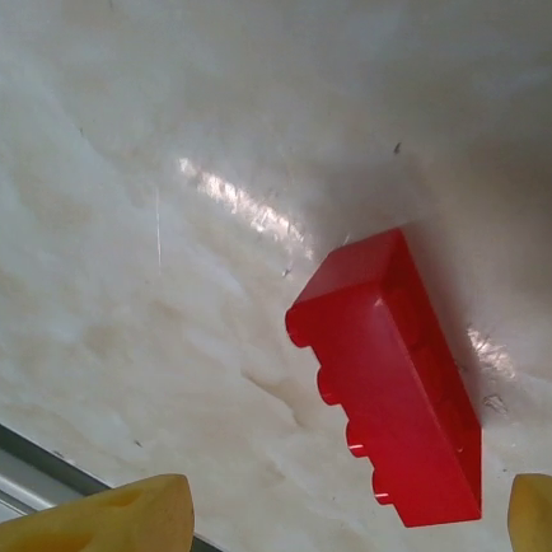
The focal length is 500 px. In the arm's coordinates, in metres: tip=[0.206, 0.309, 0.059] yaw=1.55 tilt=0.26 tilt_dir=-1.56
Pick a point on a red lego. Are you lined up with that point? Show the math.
Red lego: at (365, 317)
Going straight down, the gripper lands at: (371, 436)
Offset right in the image ≈ -0.002 m
Offset up in the image ≈ 0.029 m
Image right, in the arm's axes = (cos(yaw), sin(yaw)) = (cos(1.55), sin(1.55)) = (0.021, 1.000)
Image up, in the arm's axes = (-sin(yaw), cos(yaw)) = (-1.000, 0.021)
Move = offset right × image right + offset up × image up = -0.002 × (0.021, 1.000) + 0.029 × (-1.000, 0.021) = (-0.029, -0.001) m
Target = tip + move = (0.206, 0.309) + (-0.029, -0.001) = (0.177, 0.308) m
Length of the move = √((-0.029)² + (-0.001)²) = 0.029 m
Lined up (within 0.02 m)? 0.029 ≥ 0.02, so no
